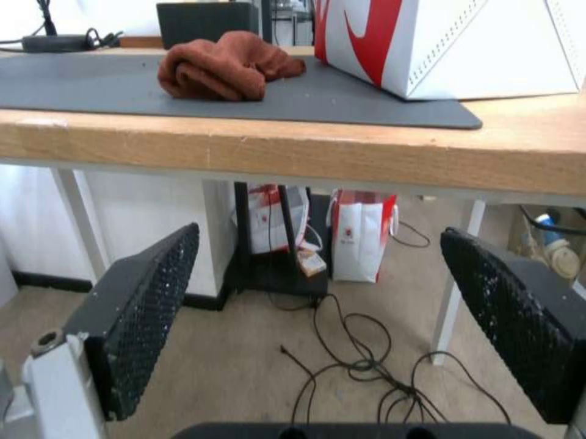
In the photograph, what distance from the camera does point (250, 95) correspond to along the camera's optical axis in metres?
0.272

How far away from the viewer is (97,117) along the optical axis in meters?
0.249

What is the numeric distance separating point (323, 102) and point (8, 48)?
89.2cm

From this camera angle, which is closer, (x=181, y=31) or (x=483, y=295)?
(x=483, y=295)

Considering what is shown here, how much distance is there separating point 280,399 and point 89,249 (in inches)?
30.64

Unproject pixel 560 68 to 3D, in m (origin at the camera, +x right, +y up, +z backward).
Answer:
(0.262, 0.117, -0.297)

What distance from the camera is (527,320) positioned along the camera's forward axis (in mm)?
82

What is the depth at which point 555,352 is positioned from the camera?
0.074 m

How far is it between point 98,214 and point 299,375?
857 mm

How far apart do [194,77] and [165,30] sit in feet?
1.853

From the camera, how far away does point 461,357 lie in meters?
1.028

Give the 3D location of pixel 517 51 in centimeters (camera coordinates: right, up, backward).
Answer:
(20.8, 12.2, -27.9)

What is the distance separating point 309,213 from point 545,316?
1406mm

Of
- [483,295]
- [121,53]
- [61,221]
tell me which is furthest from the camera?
[61,221]

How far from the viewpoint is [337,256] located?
1.255m

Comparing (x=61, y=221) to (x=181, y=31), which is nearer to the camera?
(x=181, y=31)

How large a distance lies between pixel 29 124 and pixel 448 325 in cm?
107.2

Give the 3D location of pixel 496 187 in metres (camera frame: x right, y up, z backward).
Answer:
(0.132, 0.018, -0.196)

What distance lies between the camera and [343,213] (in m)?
1.176

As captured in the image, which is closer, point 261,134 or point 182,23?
point 261,134

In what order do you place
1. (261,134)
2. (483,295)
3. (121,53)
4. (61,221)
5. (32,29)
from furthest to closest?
(61,221) → (32,29) → (121,53) → (261,134) → (483,295)

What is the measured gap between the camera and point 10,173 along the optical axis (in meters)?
1.103

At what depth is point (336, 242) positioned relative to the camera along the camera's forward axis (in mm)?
1227
